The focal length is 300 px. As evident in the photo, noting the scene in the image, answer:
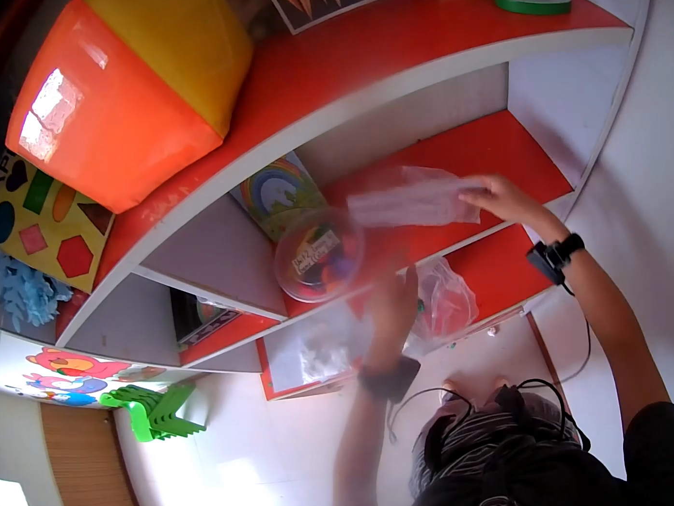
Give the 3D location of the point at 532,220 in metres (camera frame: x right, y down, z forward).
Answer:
(0.252, -0.048, 0.326)

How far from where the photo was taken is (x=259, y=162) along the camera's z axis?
229 millimetres

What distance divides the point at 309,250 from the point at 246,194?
17.5cm

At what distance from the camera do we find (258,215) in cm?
60.1

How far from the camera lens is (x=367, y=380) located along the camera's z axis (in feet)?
1.186

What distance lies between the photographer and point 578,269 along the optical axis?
0.918 feet

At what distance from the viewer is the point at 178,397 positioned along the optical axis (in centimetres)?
190.4

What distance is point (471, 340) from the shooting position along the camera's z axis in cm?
125.8

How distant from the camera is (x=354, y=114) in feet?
0.686

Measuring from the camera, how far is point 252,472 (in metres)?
1.862

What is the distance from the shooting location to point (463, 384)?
3.887 feet

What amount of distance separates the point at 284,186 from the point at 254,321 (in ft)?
0.938

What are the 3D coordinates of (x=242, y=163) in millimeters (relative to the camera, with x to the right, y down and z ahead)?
(-78, -73, 228)

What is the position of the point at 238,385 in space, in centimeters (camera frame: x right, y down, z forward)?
(-72.4, 90.2, 187.1)

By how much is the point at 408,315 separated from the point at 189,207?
0.917ft
